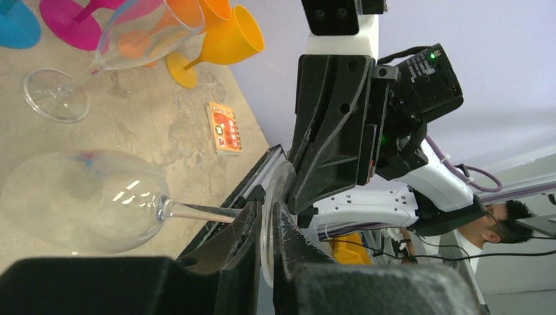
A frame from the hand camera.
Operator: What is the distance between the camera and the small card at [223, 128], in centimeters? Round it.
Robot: 60 cm from the camera.
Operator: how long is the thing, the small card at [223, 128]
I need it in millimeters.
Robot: I'd say 113 mm.
